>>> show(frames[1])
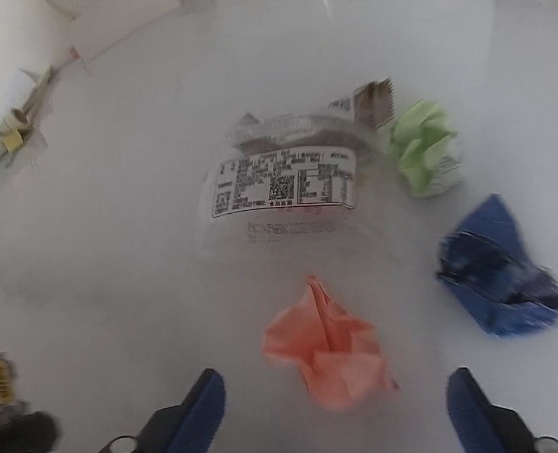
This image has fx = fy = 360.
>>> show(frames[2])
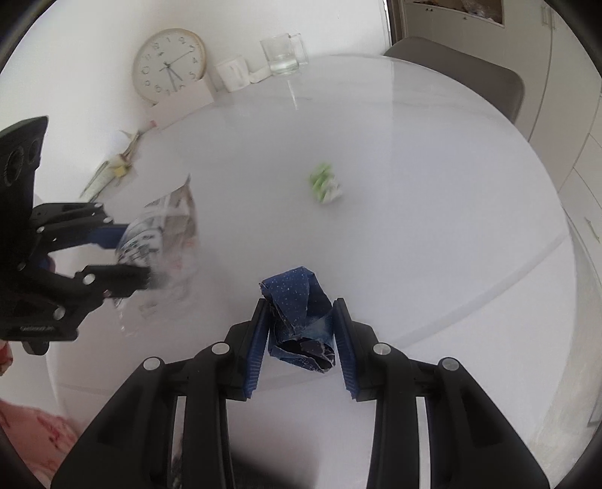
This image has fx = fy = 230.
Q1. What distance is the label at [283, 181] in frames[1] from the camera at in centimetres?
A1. Estimated at 14.5 centimetres.

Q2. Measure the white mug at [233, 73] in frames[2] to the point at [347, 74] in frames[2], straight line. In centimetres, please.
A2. The distance is about 30.6 centimetres.

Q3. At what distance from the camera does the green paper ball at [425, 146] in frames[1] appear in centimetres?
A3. Its depth is about 14.6 centimetres.

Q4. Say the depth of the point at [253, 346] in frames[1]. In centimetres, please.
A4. Depth: 15.1 centimetres.

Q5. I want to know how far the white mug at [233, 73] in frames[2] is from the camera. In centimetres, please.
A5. 48.6 centimetres from the camera.

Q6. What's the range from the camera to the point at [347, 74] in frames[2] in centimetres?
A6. Close to 44.4 centimetres.

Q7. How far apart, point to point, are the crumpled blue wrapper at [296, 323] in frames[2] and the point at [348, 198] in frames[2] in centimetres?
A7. About 18.6 centimetres apart.

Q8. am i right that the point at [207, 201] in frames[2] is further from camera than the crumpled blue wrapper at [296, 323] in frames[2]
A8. Yep

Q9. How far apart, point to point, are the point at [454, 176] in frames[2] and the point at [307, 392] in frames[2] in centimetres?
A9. It's about 28.6 centimetres.

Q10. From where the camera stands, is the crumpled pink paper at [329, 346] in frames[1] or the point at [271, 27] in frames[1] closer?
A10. I'd say the crumpled pink paper at [329, 346] in frames[1].

